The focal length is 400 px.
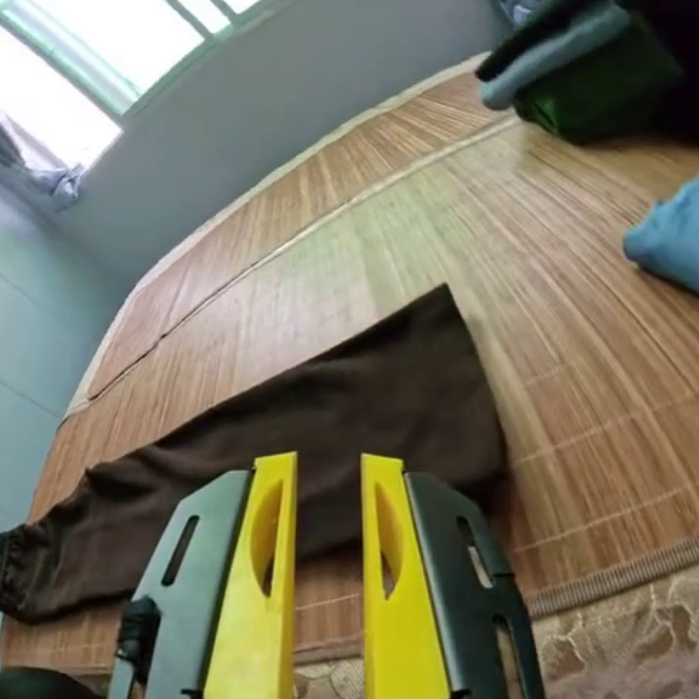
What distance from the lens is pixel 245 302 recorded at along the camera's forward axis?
0.892m

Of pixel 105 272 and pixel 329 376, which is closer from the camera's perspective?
pixel 329 376

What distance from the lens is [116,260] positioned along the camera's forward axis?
2.616 meters

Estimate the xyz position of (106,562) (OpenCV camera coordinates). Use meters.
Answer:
(-0.430, 0.345, 0.542)

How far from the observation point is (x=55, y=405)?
6.074 feet

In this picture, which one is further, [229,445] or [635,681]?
[229,445]

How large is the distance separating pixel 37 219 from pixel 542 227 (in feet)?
10.017

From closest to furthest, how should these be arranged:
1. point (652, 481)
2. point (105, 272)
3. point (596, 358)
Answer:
point (652, 481) → point (596, 358) → point (105, 272)

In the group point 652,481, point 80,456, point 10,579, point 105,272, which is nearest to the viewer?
point 652,481

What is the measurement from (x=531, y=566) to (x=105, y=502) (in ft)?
2.500

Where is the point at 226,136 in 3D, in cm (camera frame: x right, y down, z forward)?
(-69.9, -133.1, 226.7)

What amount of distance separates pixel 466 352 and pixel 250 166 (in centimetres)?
236.9

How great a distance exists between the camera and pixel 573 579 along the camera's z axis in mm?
227

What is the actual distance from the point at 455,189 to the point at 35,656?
1.290 meters

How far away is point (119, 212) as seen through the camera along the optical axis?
8.006 ft

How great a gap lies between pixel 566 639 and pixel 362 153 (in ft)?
4.184

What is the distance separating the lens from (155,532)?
517 mm

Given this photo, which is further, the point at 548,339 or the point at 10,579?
the point at 10,579

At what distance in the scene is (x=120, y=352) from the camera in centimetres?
130.7

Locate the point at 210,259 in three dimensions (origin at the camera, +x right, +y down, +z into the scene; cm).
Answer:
(-46.2, -32.5, 133.7)

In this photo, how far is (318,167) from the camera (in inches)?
53.34

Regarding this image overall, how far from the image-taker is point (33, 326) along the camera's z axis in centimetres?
192.9

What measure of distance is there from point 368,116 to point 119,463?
152.3 centimetres
